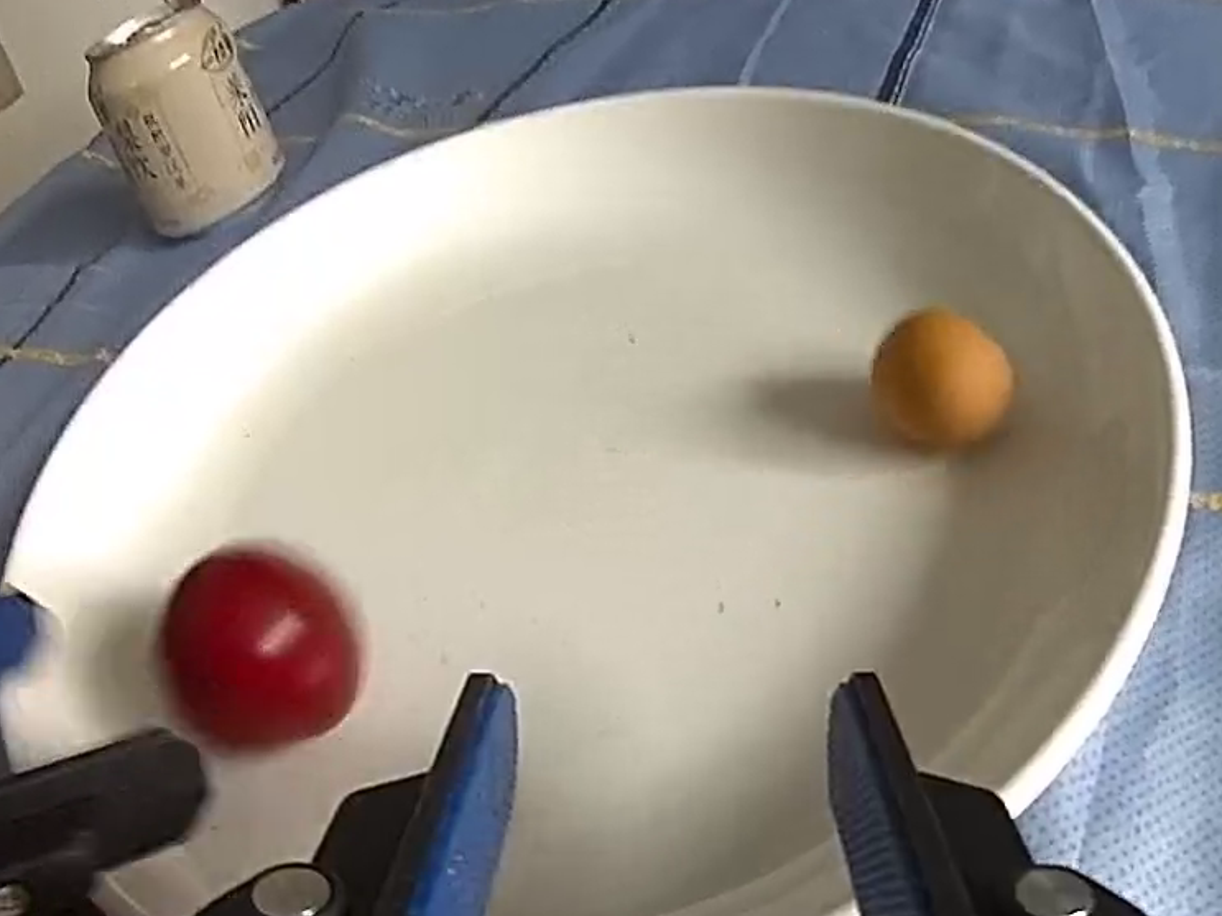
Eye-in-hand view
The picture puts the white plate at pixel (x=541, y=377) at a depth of 0.25 m.
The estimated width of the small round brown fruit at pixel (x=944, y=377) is 0.03 m.
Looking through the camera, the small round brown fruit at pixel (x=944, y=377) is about 0.19 m away.
